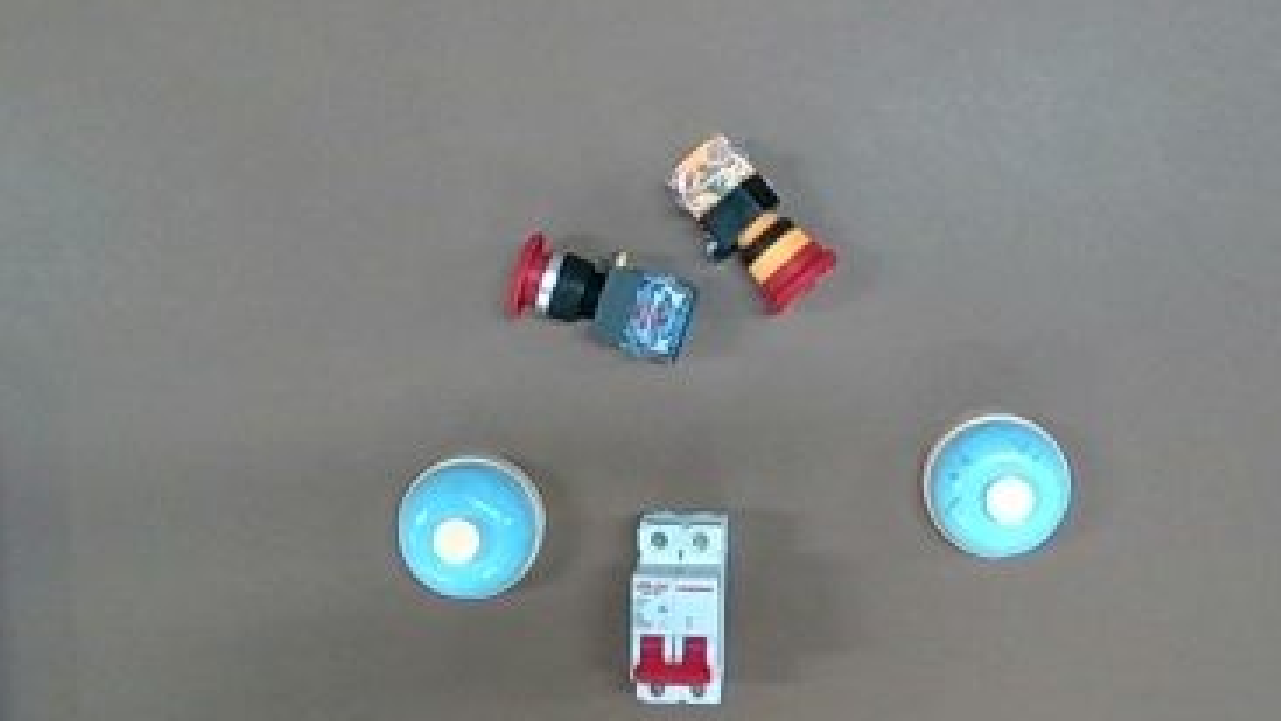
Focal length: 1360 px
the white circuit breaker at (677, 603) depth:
55.1cm
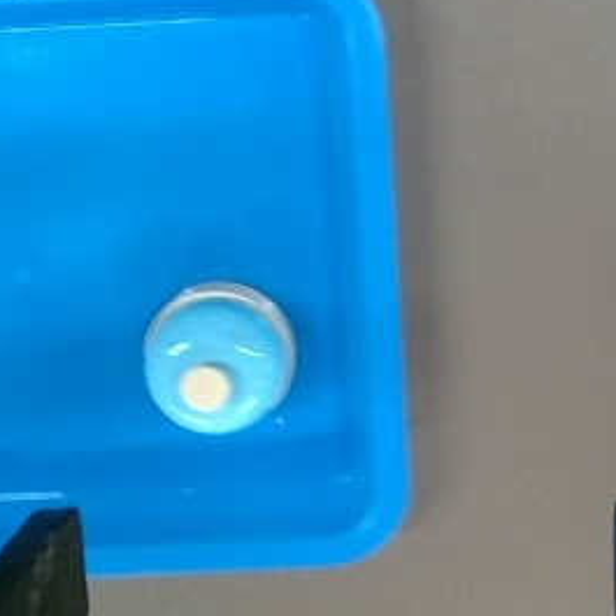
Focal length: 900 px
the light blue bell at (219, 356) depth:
36.7cm
